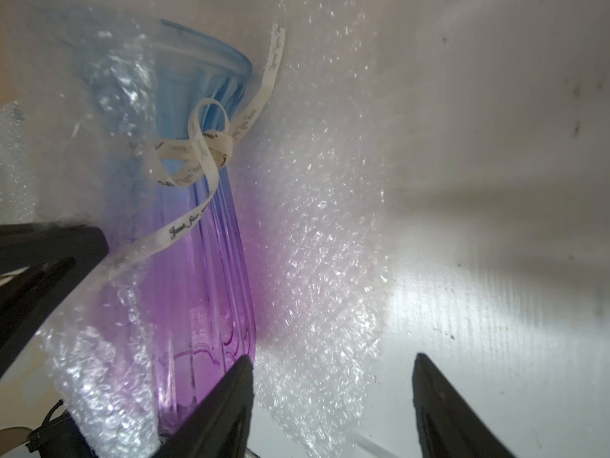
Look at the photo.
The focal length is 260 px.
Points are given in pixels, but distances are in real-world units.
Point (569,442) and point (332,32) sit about 21.6cm from each other.
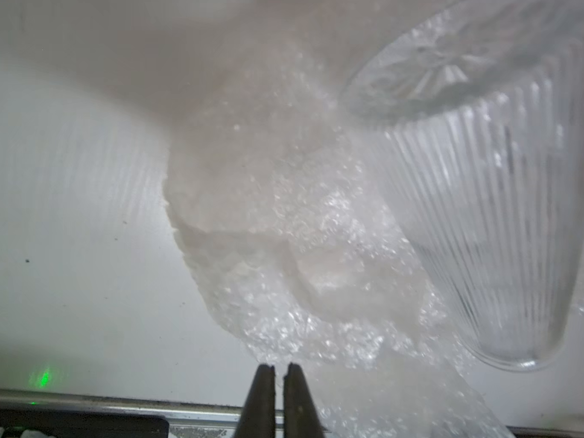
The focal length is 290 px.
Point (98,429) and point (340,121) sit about 25.9cm from each other.
